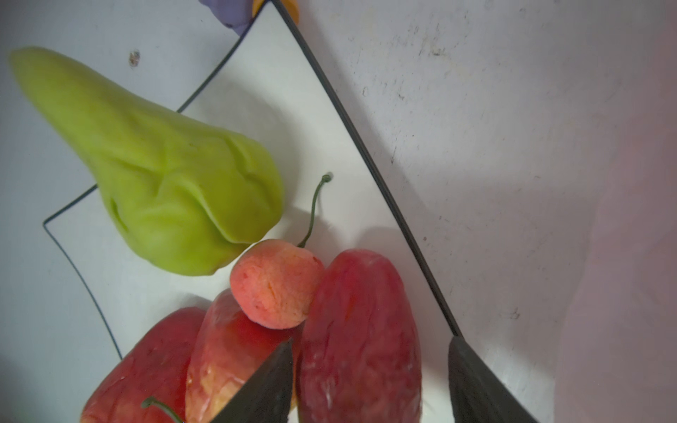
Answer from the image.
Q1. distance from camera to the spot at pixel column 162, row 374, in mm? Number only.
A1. 123

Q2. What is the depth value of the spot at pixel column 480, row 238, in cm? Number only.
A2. 11.7

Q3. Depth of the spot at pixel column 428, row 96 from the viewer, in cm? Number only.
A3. 12.0

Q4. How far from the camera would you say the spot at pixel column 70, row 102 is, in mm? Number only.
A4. 82

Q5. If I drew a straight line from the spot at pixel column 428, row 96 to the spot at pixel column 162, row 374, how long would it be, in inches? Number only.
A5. 7.6

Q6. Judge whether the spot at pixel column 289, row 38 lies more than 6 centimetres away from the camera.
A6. yep

